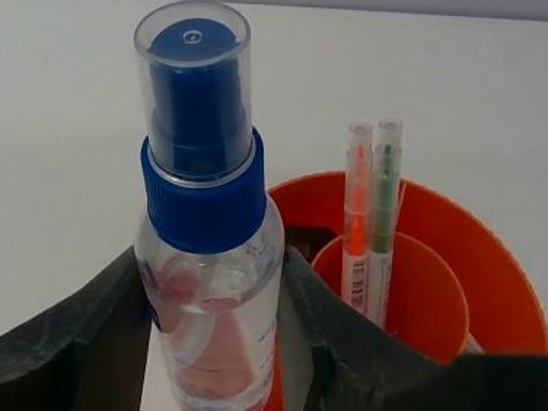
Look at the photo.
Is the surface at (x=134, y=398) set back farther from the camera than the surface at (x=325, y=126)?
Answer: No
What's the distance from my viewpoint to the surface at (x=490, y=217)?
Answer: 382 millimetres
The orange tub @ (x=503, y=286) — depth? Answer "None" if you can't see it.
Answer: 263 millimetres
